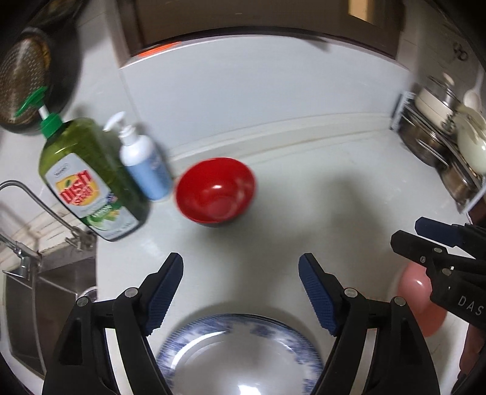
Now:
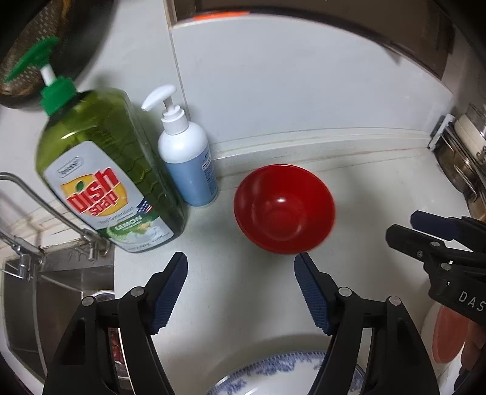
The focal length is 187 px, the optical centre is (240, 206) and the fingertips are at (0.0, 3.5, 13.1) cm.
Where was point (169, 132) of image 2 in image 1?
[125, 144]
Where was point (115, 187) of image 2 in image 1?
[90, 183]
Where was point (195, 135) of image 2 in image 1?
[144, 144]
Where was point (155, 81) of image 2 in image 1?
[114, 108]
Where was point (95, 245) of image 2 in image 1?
[82, 239]
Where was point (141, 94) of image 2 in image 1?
[107, 118]
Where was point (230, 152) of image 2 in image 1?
[180, 155]
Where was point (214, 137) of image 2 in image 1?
[164, 144]
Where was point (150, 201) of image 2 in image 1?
[117, 194]
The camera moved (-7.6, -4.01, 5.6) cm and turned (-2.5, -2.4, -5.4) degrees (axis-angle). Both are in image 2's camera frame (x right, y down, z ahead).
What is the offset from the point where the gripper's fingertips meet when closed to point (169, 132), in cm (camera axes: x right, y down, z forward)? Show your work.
Same point in image 1: (125, 144)
Lens distortion: too large to triangulate
Depth by eye ≈ 17.4 cm
Right of the camera ≈ -7.4 cm
Down from the camera ≈ -7.6 cm
From the fingertips = (right, down, depth) - fingertips = (-7.4, -7.6, 17.4) - (0.0, 3.5, 13.1) = (-7.4, -11.1, 4.3) cm
Would closing now pinch that exact spot? no
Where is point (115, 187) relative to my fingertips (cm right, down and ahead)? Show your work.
Same point in image 1: (90, 183)
Lens distortion: too large to triangulate
Depth by eye ≈ 13.6 cm
Right of the camera ≈ -10.9 cm
Down from the camera ≈ -1.6 cm
From the fingertips = (right, down, depth) - fingertips = (-10.9, -1.6, 13.6) - (0.0, 3.5, 13.1) = (-10.9, -5.1, 0.5) cm
Would closing now pinch that exact spot? no
